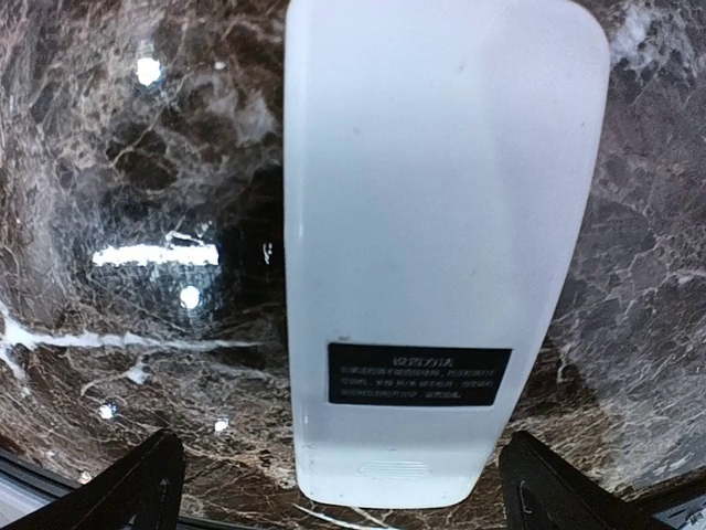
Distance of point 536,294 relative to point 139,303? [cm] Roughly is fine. roughly 10 cm
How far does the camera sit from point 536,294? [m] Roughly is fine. roughly 0.06 m
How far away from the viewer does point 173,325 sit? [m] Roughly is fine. roughly 0.09 m
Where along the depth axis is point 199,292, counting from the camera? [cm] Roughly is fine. roughly 9 cm
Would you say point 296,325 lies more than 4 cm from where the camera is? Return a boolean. true
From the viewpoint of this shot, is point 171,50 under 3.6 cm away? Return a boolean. false
